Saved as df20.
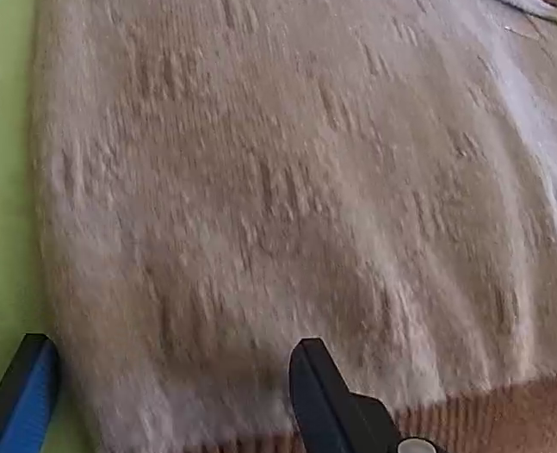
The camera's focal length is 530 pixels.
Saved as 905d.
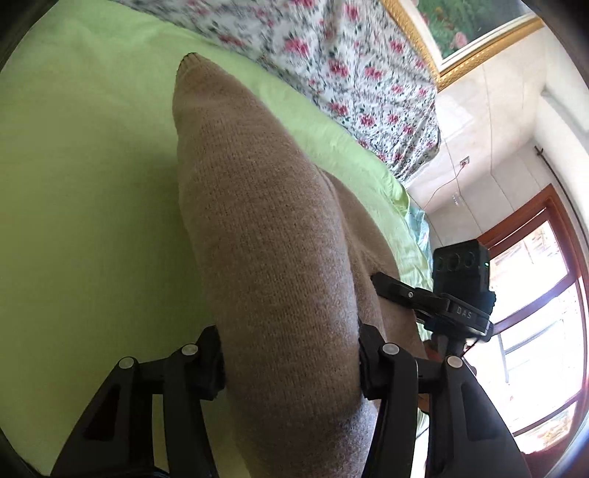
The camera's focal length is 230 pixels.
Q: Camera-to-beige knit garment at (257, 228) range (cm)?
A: 8.2 cm
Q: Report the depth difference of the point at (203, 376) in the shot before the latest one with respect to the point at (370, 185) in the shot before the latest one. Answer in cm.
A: -6.2 cm
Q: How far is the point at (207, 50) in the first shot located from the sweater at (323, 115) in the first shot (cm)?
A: 4.8 cm
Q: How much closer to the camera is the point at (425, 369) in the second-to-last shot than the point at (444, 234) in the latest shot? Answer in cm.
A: 153.8 cm
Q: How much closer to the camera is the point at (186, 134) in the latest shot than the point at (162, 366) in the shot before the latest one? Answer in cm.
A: 2.6 cm
